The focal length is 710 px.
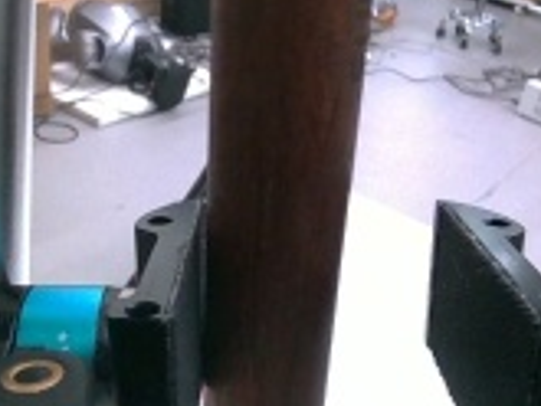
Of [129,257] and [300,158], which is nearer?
[300,158]

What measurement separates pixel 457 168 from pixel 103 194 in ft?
4.235

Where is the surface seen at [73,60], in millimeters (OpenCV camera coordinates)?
(-723, -523, 2613)

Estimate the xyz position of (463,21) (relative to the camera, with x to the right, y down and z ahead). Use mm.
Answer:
(1187, -1118, 4439)

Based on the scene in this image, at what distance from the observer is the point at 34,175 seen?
206.9cm

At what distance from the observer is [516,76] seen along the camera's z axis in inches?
147.59

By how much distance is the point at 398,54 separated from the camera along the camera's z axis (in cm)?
376.0

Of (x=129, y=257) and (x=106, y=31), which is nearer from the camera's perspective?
(x=129, y=257)

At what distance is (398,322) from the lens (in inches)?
26.01

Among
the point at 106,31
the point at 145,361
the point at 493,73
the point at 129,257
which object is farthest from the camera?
the point at 493,73

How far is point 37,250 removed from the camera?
1.747m

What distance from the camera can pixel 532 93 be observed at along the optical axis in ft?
10.519

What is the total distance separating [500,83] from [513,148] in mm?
848

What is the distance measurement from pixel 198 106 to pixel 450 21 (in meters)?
2.479

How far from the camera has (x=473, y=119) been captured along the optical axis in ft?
10.149

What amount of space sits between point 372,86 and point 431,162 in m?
0.734

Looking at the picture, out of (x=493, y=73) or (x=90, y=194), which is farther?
(x=493, y=73)

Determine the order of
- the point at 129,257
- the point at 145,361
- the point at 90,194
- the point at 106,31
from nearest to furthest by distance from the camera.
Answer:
the point at 145,361
the point at 129,257
the point at 90,194
the point at 106,31

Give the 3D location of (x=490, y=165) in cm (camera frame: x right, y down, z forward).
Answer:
(82.3, -14.0, 269.7)

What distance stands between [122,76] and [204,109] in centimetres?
32.6

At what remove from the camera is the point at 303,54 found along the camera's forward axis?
0.261ft

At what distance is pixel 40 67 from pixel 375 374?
6.626ft

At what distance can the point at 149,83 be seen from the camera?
2607 mm
